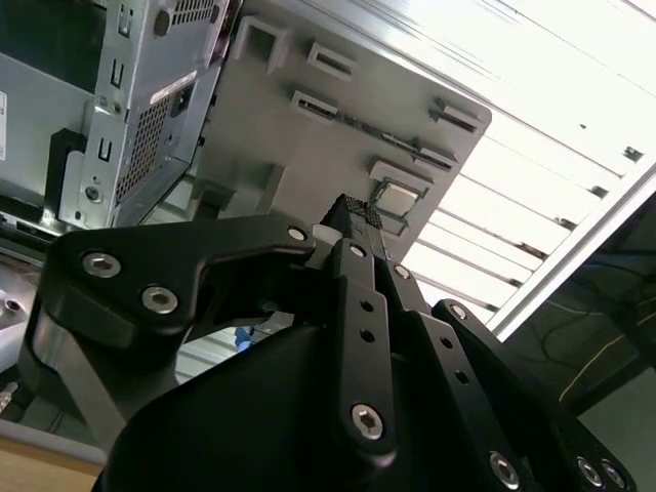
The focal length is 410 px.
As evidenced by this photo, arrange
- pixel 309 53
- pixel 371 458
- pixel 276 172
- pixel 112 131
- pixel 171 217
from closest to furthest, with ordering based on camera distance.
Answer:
pixel 371 458
pixel 112 131
pixel 309 53
pixel 276 172
pixel 171 217

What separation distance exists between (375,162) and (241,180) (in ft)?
0.409

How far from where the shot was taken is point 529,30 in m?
0.308

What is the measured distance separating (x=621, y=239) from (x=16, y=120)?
1.542 metres

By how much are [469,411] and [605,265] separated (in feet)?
5.108

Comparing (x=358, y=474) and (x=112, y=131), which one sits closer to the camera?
(x=358, y=474)

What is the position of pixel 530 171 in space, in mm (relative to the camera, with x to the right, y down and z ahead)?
(186, -65, 367)

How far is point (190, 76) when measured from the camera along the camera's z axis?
250 mm

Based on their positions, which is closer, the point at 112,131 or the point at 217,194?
the point at 112,131

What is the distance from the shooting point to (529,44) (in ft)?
1.026

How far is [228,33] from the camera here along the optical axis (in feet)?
0.970

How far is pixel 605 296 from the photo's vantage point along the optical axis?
142.5cm

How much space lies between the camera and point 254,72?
32.6cm

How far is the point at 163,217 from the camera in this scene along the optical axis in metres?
0.410

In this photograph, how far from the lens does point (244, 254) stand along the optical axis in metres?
0.098

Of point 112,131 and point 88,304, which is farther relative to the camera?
point 112,131

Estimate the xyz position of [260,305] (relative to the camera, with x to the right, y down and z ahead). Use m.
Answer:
(-0.018, 0.017, 0.112)

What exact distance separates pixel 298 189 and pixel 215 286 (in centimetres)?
28.7

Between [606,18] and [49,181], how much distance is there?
15.32 inches

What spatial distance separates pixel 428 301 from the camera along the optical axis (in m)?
0.451

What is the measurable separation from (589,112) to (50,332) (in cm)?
40.0

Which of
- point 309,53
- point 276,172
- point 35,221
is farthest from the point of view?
point 276,172

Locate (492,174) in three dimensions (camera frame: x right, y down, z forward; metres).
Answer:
(0.152, -0.062, 0.370)
